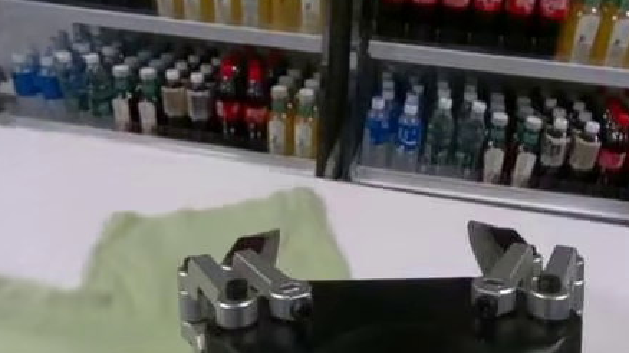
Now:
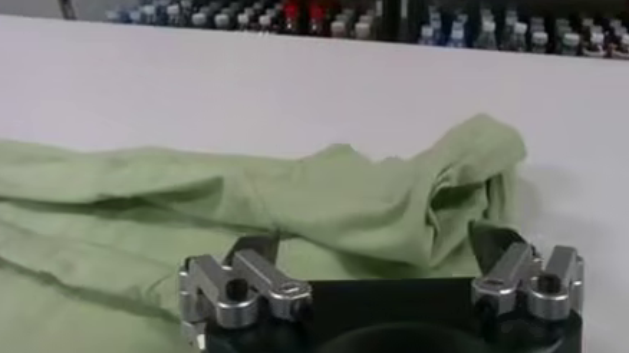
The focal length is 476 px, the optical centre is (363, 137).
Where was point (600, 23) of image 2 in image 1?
[564, 105]
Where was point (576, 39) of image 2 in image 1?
[538, 123]
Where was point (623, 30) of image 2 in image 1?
[588, 116]
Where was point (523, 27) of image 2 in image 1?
[482, 107]
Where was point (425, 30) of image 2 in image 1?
[376, 103]
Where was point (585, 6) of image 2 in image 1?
[547, 83]
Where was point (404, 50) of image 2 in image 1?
[322, 194]
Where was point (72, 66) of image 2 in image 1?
out of view
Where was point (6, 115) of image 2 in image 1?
out of view
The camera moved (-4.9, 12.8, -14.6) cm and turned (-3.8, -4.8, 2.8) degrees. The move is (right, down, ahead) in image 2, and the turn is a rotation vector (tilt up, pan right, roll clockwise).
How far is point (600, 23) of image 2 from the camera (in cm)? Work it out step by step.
Same point in image 1: (564, 105)
Lens distortion: small
With the camera's turn undone = (564, 105) rotated by (3.8, 4.8, -2.8) degrees = (612, 60)
Shift in y = 60 - 23 = 37 px
Pixels from centre = 60 - 137 = -77 px
Depth = (focal length * move down - pixels from centre * move ahead) / shift = (476 * 12.8 - (-77) * (-14.6)) / 37 = (6092.8 - 1124.2) / 37 = 4968.6 / 37 = 134.3 cm
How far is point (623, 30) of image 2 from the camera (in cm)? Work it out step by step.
Same point in image 1: (588, 116)
Lens distortion: small
With the camera's turn undone = (588, 116) rotated by (3.8, 4.8, -2.8) degrees = (638, 70)
Shift in y = 70 - 30 = 40 px
Pixels from centre = 70 - 137 = -67 px
Depth = (focal length * move down - pixels from centre * move ahead) / shift = (476 * 12.8 - (-67) * (-14.6)) / 40 = (6092.8 - 978.2) / 40 = 5114.6 / 40 = 127.9 cm
